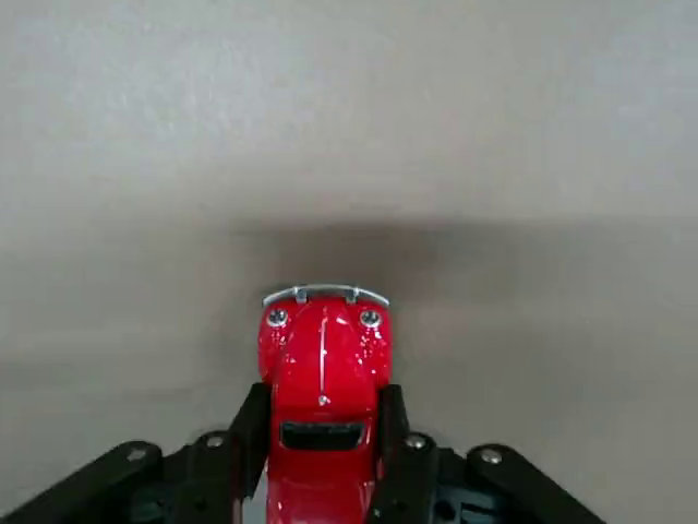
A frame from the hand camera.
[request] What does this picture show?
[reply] A black two-fingered gripper holds a shiny red toy car in front of a plain, pale grayish surface with a soft shadow on it.
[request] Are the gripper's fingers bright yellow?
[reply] No, the gripper's fingers are black.
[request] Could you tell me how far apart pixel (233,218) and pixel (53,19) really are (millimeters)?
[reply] 88
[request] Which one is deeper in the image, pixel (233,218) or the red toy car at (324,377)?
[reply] pixel (233,218)
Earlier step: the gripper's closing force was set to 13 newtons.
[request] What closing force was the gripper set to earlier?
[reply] 13 newtons
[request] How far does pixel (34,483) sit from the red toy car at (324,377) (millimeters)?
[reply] 149
